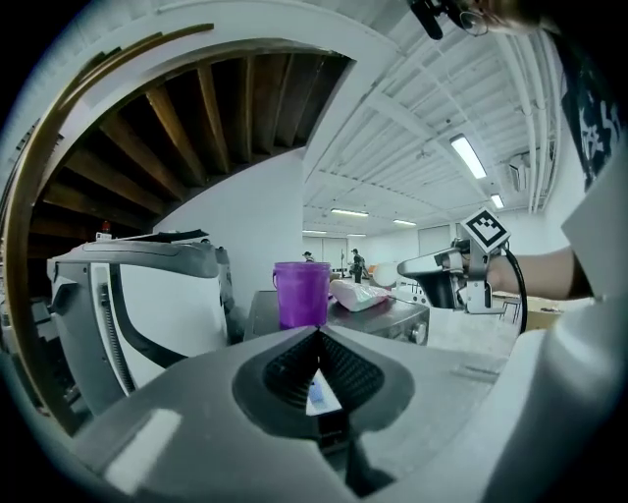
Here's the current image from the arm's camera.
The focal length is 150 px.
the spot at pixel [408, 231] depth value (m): 5.67
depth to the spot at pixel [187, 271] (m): 0.35
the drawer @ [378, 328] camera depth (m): 0.34
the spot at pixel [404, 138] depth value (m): 1.49
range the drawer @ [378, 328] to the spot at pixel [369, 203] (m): 4.11
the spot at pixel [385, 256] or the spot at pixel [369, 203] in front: spot at pixel [369, 203]
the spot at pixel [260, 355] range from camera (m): 0.07
